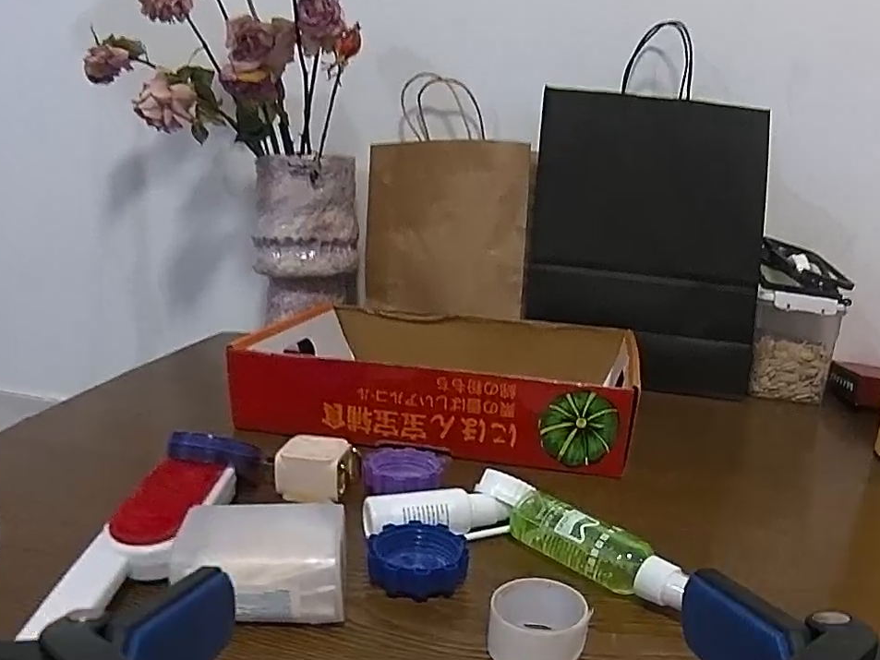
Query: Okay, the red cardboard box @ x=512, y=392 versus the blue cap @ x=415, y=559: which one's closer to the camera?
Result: The blue cap.
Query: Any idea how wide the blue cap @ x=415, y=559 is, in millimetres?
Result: 51 mm.
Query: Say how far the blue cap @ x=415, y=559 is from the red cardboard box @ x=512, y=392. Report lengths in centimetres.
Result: 18.7 cm.
